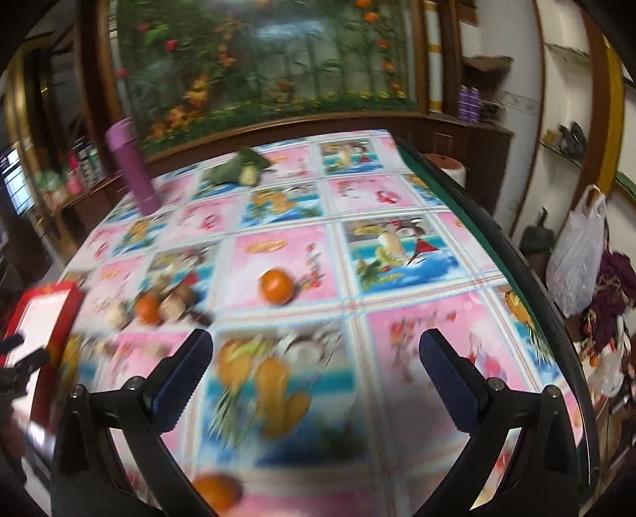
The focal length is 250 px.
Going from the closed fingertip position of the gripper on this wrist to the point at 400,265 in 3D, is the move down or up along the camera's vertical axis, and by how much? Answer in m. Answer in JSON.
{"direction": "up", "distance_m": 0.033}

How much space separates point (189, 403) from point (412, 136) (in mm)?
1423

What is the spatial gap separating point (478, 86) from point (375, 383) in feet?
5.071

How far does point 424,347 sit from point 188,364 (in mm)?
103

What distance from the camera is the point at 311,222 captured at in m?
0.331

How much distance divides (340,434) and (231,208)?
37.0 cm

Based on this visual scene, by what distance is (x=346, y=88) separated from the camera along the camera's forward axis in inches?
42.49

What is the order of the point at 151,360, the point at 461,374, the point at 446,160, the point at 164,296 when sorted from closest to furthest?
the point at 461,374
the point at 151,360
the point at 164,296
the point at 446,160

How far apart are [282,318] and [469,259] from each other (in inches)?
8.67

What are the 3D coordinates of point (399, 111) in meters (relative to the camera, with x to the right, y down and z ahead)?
(0.461, -0.819, 1.092)

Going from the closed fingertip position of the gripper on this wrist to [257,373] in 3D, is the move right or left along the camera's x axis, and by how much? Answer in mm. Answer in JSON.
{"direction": "left", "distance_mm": 48}

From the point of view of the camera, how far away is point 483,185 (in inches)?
46.74

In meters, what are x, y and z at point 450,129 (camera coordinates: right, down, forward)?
(0.736, -0.720, 1.032)

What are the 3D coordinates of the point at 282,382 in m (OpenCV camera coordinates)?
(-0.025, 0.094, 0.174)

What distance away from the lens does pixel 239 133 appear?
111.5cm

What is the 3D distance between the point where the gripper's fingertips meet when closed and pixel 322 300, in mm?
104

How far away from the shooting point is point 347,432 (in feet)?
0.457

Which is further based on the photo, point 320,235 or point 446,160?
point 446,160

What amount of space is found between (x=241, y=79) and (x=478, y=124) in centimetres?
131.2

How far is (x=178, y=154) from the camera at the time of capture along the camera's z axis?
1.138 m

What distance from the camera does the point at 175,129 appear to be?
108.6cm

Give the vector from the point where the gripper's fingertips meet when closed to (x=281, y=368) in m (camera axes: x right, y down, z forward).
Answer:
(-0.028, 0.050, 0.054)

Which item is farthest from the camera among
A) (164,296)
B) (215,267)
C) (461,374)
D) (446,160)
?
(446,160)

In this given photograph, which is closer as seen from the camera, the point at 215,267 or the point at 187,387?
the point at 187,387

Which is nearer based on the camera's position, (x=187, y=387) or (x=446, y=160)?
(x=187, y=387)

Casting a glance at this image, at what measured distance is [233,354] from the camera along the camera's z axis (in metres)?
0.196

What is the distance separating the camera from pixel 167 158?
1143 millimetres
